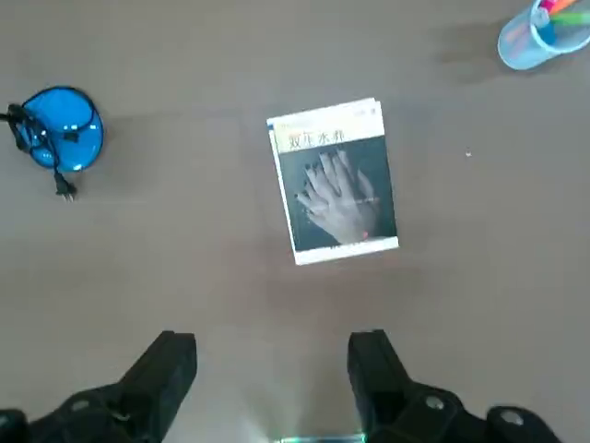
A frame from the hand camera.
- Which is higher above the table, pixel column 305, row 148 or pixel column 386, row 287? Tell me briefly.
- Of pixel column 305, row 148 and pixel column 386, row 287, pixel column 305, row 148 is higher.
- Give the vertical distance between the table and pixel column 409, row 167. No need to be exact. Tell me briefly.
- Relative to the table, the height of pixel column 409, row 167 is 0 centimeters.
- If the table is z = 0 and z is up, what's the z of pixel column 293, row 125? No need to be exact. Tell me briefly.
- Pixel column 293, row 125 is 5 centimeters above the table.
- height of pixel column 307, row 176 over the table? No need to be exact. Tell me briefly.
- Measured up from the table, pixel column 307, row 176 is at 5 centimeters.
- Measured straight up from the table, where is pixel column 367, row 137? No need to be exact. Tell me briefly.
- Relative to the table, the height of pixel column 367, row 137 is 6 centimeters.
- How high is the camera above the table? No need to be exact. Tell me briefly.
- The lens's height over the table is 62 centimeters.
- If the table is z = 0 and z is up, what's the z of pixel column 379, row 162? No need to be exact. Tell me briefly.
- Measured up from the table, pixel column 379, row 162 is at 6 centimeters.
